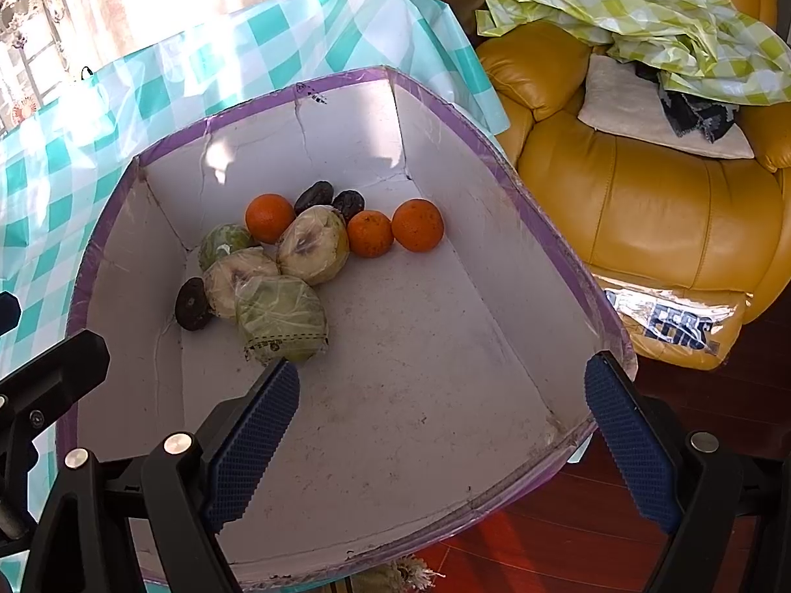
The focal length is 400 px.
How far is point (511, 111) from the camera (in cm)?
77.8
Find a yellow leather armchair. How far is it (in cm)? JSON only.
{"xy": [714, 232], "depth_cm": 66.7}
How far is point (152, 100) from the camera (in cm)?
47.6
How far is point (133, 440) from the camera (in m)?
0.16
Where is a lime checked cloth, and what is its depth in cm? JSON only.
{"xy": [674, 24], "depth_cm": 71.2}
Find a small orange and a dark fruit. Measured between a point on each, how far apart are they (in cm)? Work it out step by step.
Small orange: pixel (417, 224), depth: about 29.4 cm
Dark fruit: pixel (193, 312), depth: about 26.4 cm
Gap in the image plane: about 18.6 cm
Depth gap = 29.4 - 26.4 = 3.0 cm
Straight-line distance = sqrt(gap in the image plane^2 + depth gap^2) = sqrt(18.6^2 + 3.0^2) = 18.8 cm
